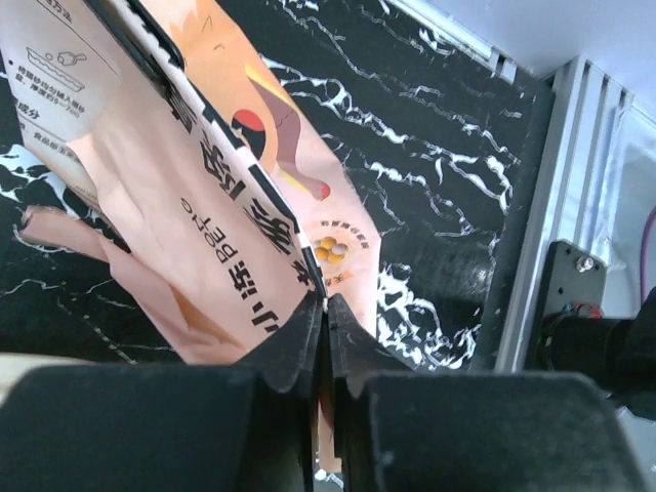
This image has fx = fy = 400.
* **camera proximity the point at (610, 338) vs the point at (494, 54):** the point at (610, 338)
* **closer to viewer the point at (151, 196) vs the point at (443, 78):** the point at (151, 196)
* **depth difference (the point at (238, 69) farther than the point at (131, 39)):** 9.1 cm
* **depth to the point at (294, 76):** 31.3 cm
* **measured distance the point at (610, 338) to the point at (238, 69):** 32.6 cm
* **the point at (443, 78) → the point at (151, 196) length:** 29.8 cm
